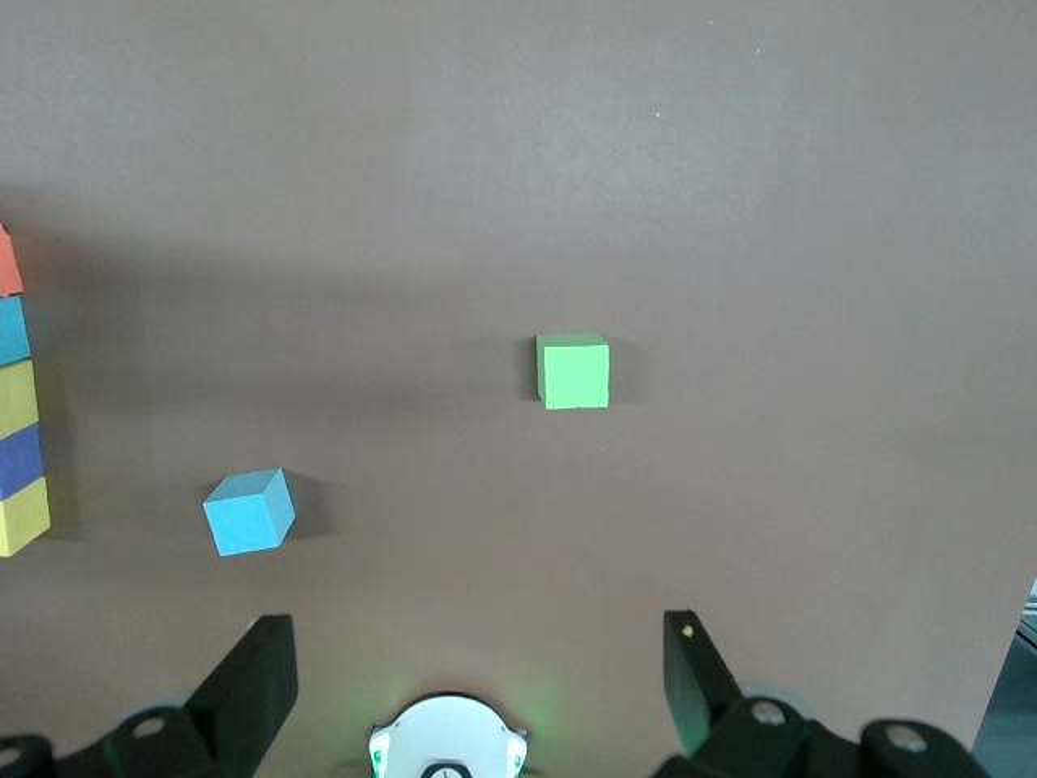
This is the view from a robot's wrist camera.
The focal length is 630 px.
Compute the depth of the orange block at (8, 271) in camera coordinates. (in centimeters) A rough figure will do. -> Somewhere near 57 centimeters.
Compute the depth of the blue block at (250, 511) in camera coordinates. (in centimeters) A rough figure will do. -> Somewhere near 59 centimeters.
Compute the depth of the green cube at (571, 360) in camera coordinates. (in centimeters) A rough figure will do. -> Somewhere near 57 centimeters.
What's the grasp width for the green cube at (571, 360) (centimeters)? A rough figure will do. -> Just about 6 centimeters.
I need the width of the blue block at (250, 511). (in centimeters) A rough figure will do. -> Around 8 centimeters, I'd say.
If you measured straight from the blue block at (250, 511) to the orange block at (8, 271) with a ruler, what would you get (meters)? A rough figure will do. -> Looks like 0.31 meters.
